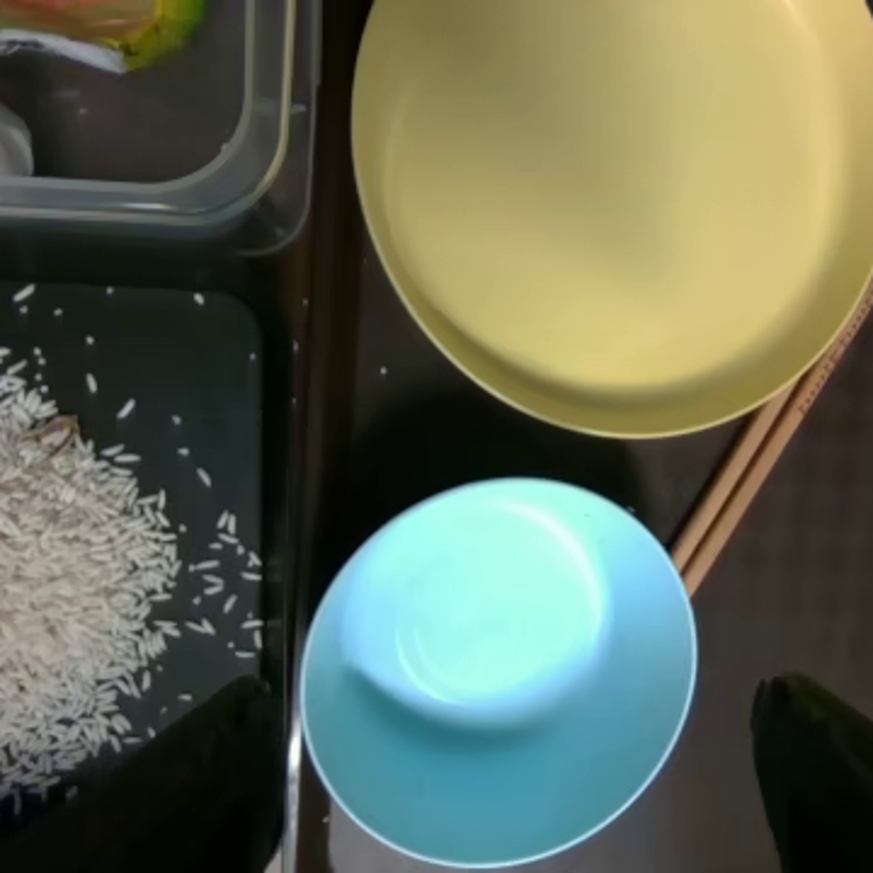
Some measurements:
Input: camera to the light blue bowl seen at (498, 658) distance pls
Use m. A rough figure will do. Answer in JSON.
Output: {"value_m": 0.28}
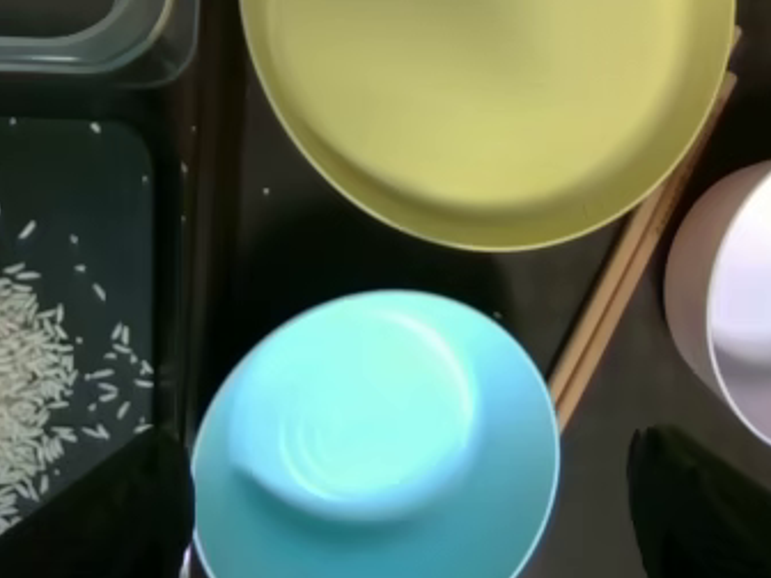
Input: camera to the light blue bowl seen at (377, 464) distance pls
Use m. A rough figure will do. Answer in JSON.
Output: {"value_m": 0.28}
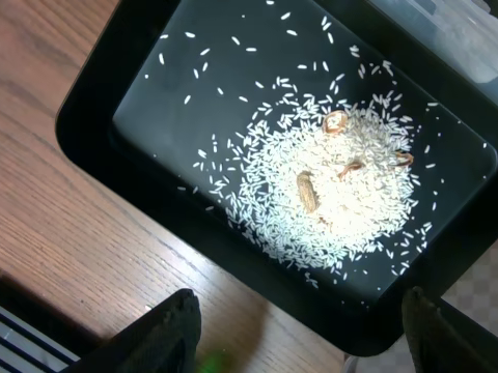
Input: camera to the black tray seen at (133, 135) distance pls
Use m. A rough figure will do. Answer in JSON.
Output: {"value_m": 0.25}
